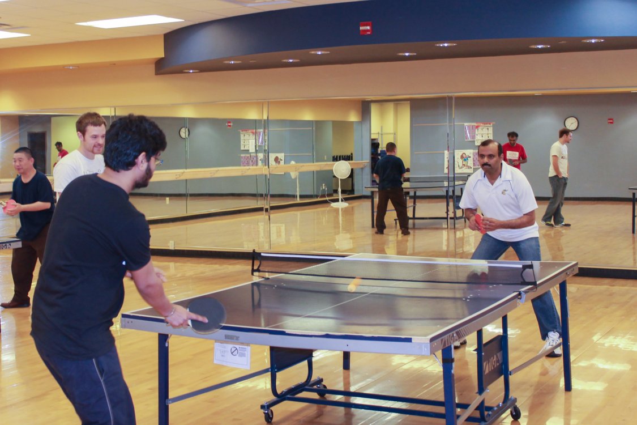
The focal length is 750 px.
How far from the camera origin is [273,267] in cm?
982

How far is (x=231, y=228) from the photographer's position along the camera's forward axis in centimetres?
1045

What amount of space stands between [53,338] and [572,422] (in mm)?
2834

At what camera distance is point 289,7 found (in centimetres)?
816

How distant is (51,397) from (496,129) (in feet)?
21.4

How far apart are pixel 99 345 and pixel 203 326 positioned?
509mm

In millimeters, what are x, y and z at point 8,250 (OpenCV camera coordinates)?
(-4645, 572, 11180)

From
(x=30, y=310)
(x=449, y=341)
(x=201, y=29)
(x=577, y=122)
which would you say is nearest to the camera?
(x=449, y=341)

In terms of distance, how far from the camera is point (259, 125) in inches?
399

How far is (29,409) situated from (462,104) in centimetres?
627

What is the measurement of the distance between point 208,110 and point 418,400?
7106 millimetres

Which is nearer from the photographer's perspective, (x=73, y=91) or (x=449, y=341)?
(x=449, y=341)

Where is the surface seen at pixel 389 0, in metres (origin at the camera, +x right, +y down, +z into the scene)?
(0.74, -2.23, 7.86)

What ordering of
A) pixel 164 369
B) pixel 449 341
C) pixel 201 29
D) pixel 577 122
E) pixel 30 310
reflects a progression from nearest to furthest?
pixel 449 341
pixel 164 369
pixel 30 310
pixel 201 29
pixel 577 122

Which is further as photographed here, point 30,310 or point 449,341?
point 30,310

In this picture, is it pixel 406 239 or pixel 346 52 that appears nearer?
pixel 346 52

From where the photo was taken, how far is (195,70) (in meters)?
10.2

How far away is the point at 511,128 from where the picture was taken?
10.4 metres

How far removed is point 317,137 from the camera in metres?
11.7

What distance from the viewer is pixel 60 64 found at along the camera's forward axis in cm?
1071

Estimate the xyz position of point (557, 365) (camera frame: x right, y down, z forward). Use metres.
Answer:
(1.64, 1.05, 5.14)

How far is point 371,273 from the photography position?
4410mm

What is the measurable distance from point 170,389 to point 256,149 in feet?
19.4
